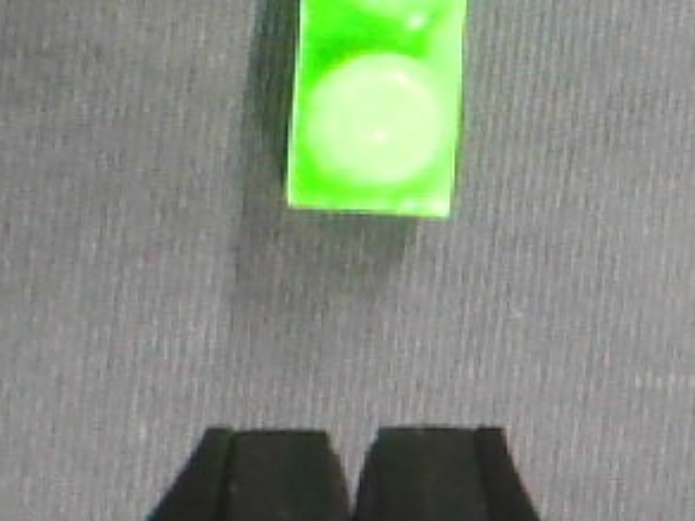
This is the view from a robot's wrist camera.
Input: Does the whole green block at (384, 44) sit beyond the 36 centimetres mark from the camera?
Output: Nope
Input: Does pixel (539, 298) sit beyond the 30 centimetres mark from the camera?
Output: Nope
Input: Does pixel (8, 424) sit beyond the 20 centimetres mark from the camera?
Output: Yep
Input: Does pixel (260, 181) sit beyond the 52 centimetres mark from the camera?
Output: Nope
